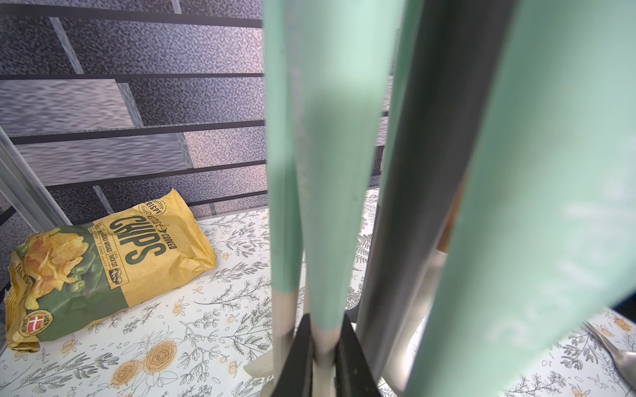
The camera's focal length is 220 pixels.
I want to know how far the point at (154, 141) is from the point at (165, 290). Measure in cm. roughly 28 cm
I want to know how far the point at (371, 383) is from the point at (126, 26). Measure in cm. roughly 55 cm
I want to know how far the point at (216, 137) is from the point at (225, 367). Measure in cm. roughly 41 cm
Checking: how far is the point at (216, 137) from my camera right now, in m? 0.50 m.
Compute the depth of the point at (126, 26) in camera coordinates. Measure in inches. Somewhere near 14 in.
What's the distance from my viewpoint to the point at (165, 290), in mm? The depth is 383 mm.
